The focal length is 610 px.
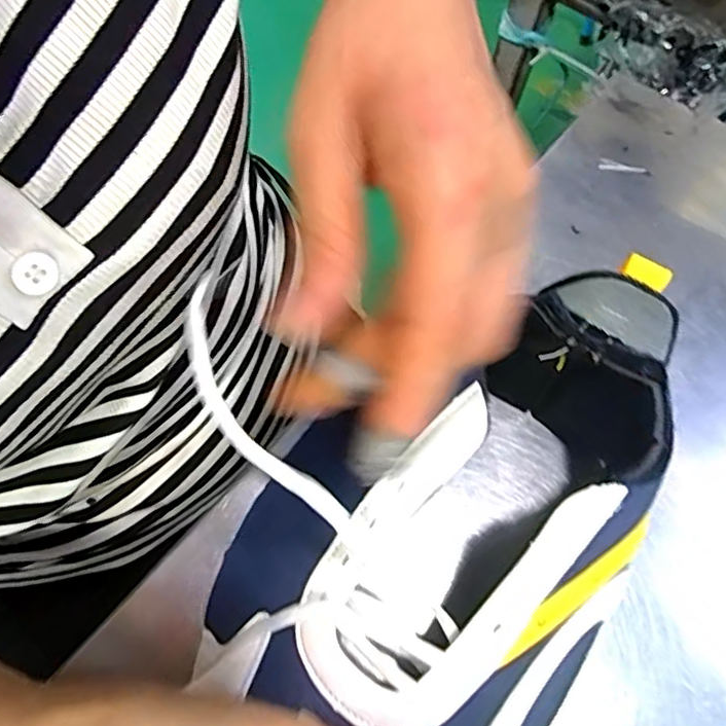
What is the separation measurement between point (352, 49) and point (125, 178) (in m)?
0.069

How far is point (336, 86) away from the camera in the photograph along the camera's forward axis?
6.23 inches

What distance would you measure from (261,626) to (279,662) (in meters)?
0.015

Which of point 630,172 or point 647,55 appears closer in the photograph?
point 630,172

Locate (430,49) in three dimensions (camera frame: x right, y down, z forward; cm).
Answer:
(1.7, -8.2, 15.6)

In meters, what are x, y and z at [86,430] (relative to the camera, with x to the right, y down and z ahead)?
(-0.115, 0.028, 0.248)

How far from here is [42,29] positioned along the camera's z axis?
135mm

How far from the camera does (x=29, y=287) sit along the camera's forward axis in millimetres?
152

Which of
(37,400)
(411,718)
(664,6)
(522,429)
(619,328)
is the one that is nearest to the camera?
(37,400)

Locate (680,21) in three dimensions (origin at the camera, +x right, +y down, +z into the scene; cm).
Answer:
(21.9, -23.8, 42.8)

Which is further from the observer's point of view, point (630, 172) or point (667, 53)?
point (667, 53)

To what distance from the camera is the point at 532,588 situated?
0.724 feet

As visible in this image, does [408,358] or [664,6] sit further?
[664,6]

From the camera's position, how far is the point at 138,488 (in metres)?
0.323

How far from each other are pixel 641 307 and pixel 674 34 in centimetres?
30.5

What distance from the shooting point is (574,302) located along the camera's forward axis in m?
0.256

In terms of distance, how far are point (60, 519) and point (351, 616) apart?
176mm

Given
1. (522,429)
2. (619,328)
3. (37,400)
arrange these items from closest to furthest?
(37,400), (619,328), (522,429)

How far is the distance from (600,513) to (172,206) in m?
0.173

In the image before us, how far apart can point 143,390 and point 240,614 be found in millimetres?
100

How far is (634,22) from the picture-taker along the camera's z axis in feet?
1.463

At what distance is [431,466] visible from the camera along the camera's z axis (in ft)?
0.750

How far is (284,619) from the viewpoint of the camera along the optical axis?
0.237 metres
